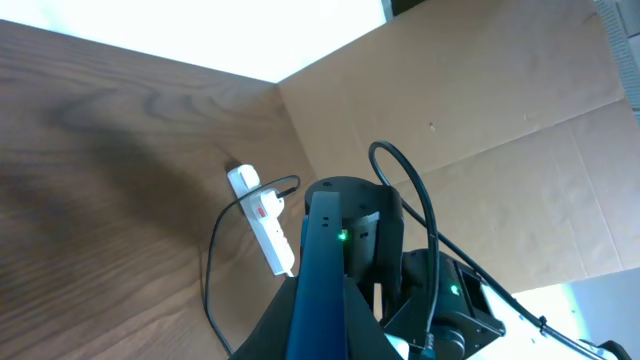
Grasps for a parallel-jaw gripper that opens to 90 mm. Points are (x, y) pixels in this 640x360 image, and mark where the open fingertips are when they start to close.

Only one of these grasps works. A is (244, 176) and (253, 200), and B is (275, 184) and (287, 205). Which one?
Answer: B

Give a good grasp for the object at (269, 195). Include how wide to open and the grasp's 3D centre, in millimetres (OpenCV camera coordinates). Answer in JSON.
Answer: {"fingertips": [[270, 175], [294, 215]], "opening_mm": 86, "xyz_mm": [-69, 27, 565]}

